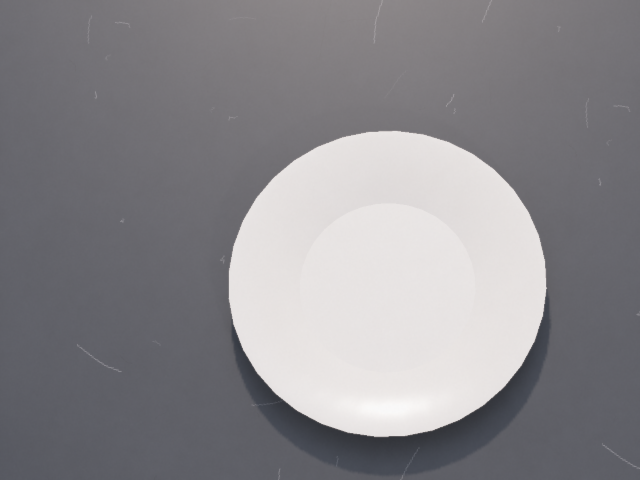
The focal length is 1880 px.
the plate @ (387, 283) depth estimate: 89.8 cm.
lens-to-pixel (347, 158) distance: 90.8 cm.
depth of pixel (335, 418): 86.9 cm.
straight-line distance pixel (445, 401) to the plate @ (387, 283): 6.6 cm.
